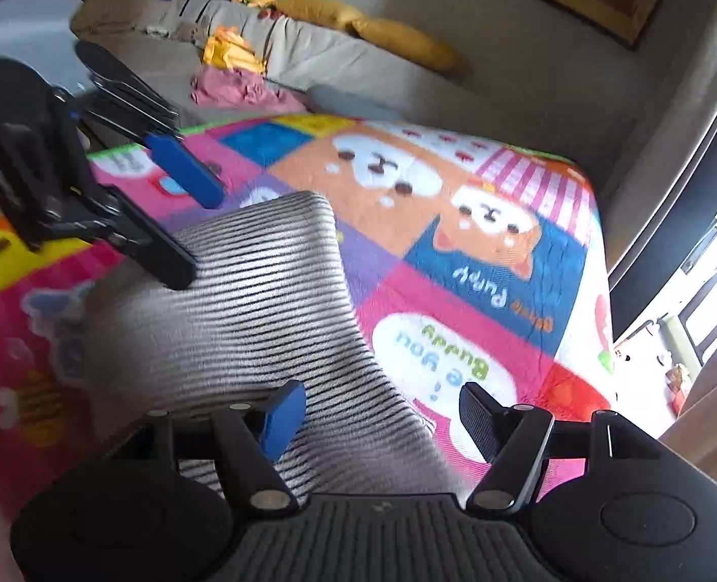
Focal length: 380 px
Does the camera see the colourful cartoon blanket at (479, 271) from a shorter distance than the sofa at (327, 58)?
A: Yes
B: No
A
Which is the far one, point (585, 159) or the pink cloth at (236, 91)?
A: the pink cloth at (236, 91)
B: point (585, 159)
B
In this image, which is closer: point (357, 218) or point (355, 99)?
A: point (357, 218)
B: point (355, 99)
A
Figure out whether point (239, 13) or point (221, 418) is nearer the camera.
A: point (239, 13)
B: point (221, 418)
B
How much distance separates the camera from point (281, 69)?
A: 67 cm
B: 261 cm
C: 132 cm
C
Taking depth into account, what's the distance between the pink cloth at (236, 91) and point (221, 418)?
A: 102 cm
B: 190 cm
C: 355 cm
A
